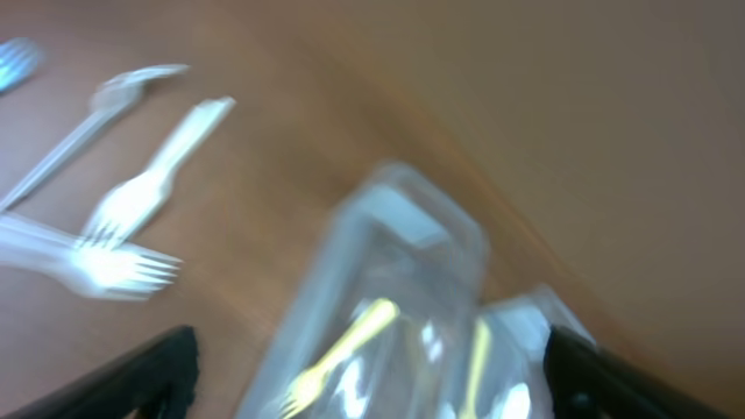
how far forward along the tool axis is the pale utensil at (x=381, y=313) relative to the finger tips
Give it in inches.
It's 9.9 in.
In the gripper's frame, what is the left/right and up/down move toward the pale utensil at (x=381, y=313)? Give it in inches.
Shift 0.4 in to the right and 8.3 in down.
